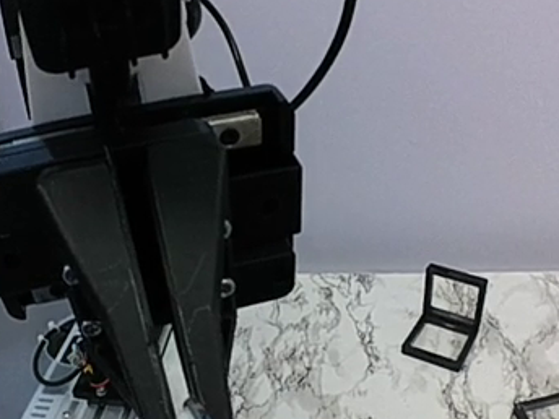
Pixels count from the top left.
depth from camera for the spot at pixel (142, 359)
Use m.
Approx. 0.11 m
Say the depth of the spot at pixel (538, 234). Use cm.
Approx. 76 cm
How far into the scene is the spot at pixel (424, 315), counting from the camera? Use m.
Approx. 0.63 m
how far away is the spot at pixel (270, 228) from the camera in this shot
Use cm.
Approx. 18 cm
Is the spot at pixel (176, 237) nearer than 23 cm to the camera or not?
Yes
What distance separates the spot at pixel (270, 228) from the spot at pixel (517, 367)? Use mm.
Approx. 481 mm
